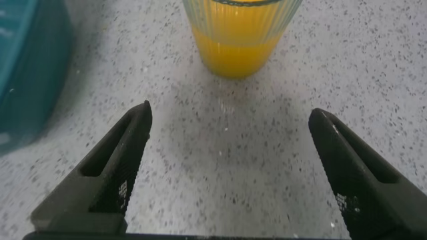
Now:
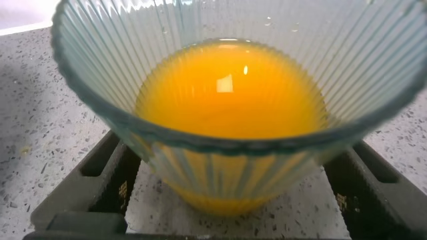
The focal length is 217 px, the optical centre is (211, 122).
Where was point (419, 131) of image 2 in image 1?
[375, 43]
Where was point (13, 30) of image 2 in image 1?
out of view
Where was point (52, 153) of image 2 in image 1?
[122, 31]
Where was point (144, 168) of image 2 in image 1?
[182, 47]
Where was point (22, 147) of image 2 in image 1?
[102, 26]
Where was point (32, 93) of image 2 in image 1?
out of view
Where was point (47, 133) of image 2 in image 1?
[116, 18]
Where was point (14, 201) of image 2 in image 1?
[105, 58]
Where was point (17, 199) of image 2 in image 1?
[106, 57]
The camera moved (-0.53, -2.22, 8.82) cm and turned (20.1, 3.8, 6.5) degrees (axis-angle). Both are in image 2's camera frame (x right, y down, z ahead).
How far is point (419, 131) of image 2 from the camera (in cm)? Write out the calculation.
In image 1: (375, 43)
Lens distortion: small
With the camera's turn undone = (375, 43) rotated by (-20.1, -3.8, -6.5) degrees = (338, 109)
Parallax in x = 338 − 419 = -81 px
Pixels from centre = 338 − 211 = 127 px
Depth = (focal length × move right − pixels from centre × move ahead) / parallax = (217 × (-0.53) − 127 × 8.82) / (-81) = (-115.01 − 1120.14) / (-81) = -1235.15 / (-81) = 15.2 cm
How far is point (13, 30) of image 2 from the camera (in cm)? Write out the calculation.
In image 1: out of view, so can't triangulate
Estimated depth ≈ 22.1 cm
